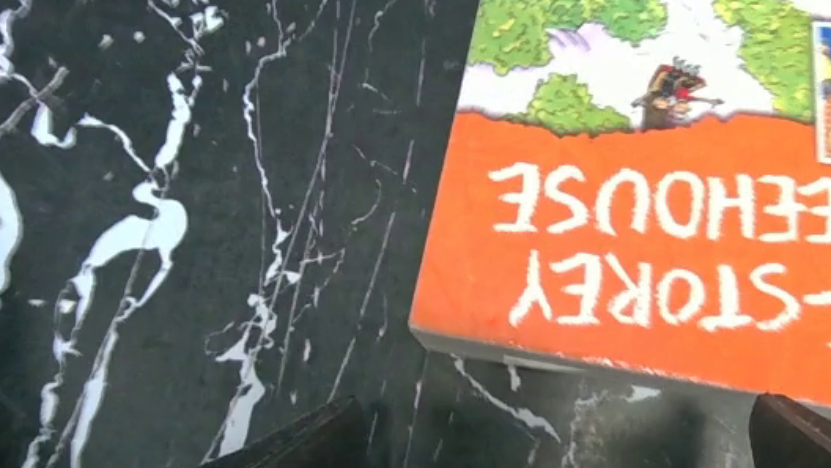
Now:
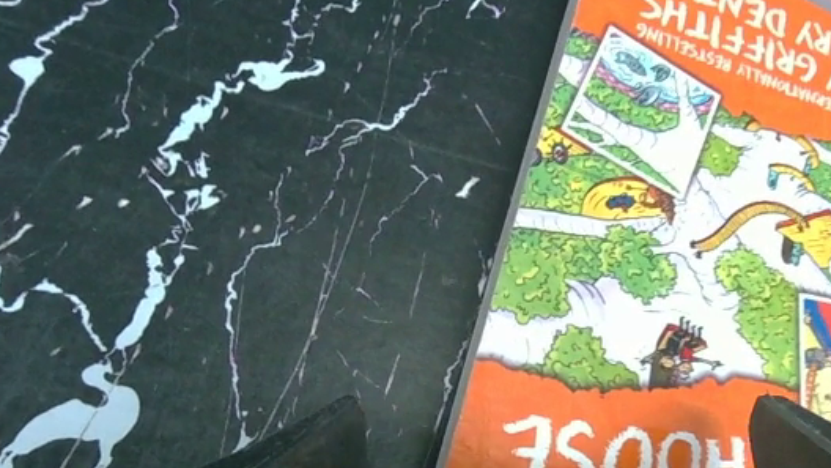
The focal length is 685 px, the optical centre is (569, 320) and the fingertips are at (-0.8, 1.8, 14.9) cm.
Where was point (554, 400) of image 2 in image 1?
[540, 147]
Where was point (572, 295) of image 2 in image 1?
[553, 44]
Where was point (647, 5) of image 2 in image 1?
out of view
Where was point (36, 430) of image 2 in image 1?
[106, 245]
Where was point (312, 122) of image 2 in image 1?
out of view
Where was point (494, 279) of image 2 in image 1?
[472, 36]
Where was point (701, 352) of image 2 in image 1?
[698, 91]
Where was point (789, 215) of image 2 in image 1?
out of view
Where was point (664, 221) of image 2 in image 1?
out of view
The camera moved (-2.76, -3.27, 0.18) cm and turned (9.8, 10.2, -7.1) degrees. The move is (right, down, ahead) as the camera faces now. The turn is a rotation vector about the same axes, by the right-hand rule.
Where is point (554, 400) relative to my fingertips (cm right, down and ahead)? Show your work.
In image 1: (540, 147)
Lens distortion: small
With the camera's turn undone = (540, 147) rotated by (-9.8, -10.2, 7.1) degrees = (433, 256)
Shift in y = 256 − 400 = -144 px
Pixels from centre = 256 − 320 = -64 px
Depth = (focal length × move down − pixels from centre × move ahead) ÷ shift = (685 × (-3.27) − (-64) × 0.18) ÷ (-144) = (-2239.95 − (-11.52)) ÷ (-144) = -2228.43 ÷ (-144) = 15.5 cm
Right of the camera = (x − centre x) × depth ÷ focal length = (554 − 569) × 15.5 ÷ 685 = -0.3 cm
Down from the camera = (y − centre y) × depth ÷ focal length = (400 − 320) × 15.5 ÷ 685 = 1.8 cm
From the fingertips = (right, down, depth) − fingertips = (-0.3, 1.8, 15.5) − (-0.8, 1.8, 14.9) = (0.5, 0.0, 0.6) cm
Is that point where the fingertips would close? yes
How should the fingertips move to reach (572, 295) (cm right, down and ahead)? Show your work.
In image 1: (553, 44)
Lens distortion: small
With the camera's turn undone = (553, 44) rotated by (-9.8, -10.2, 7.1) degrees = (460, 162)
Shift in y = 162 − 295 = -133 px
Pixels from centre = 162 − 320 = -158 px
Depth = (focal length × move down − pixels from centre × move ahead) ÷ shift = (685 × (-3.27) − (-158) × 0.18) ÷ (-133) = (-2239.95 − (-28.44)) ÷ (-133) = -2211.51 ÷ (-133) = 16.6 cm
Right of the camera = (x − centre x) × depth ÷ focal length = (572 − 569) × 16.6 ÷ 685 = 0.1 cm
Down from the camera = (y − centre y) × depth ÷ focal length = (295 − 320) × 16.6 ÷ 685 = -0.6 cm
From the fingertips = (right, down, depth) − fingertips = (0.1, -0.6, 16.6) − (-0.8, 1.8, 14.9) = (0.9, -2.4, 1.7) cm
Is that point where the fingertips would close? no
